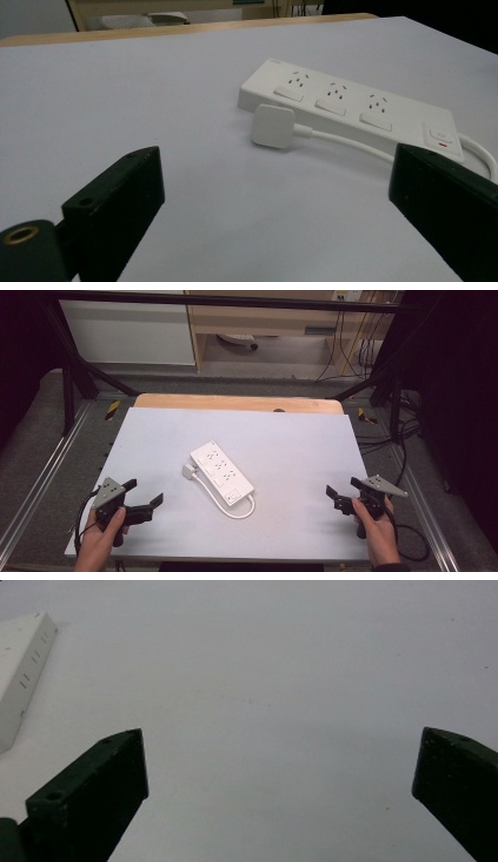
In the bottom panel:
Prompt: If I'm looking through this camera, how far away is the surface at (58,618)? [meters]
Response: 0.406 m

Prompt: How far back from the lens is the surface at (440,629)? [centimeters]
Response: 24.0 cm

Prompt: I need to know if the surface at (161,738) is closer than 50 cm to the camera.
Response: yes

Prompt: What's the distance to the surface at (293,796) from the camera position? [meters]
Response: 0.160 m

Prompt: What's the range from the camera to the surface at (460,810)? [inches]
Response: 3.0 in

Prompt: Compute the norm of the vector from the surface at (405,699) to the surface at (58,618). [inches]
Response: 16.7 in

